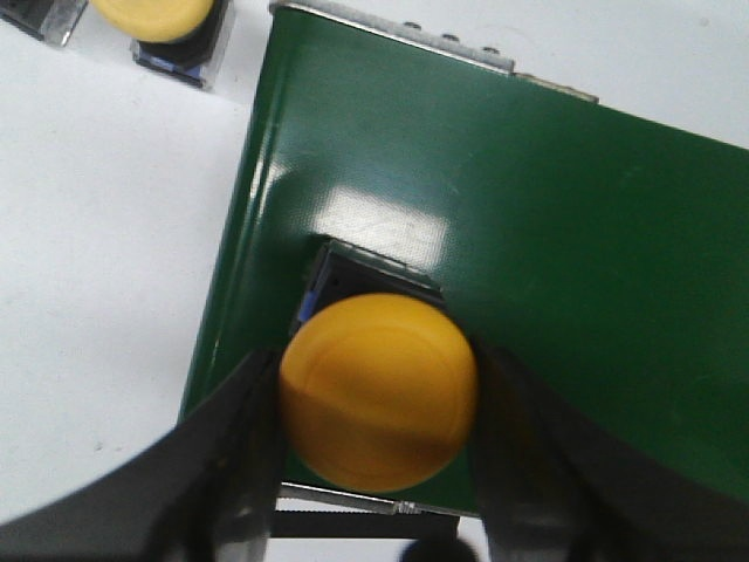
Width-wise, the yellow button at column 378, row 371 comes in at 40 mm.
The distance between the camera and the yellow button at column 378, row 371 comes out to 112 mm.
